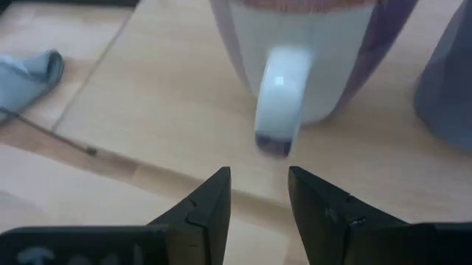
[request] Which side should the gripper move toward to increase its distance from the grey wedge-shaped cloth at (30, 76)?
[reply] right
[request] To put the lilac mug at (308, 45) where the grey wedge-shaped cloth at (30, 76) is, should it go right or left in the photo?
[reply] left
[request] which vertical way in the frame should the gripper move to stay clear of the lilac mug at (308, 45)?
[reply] down
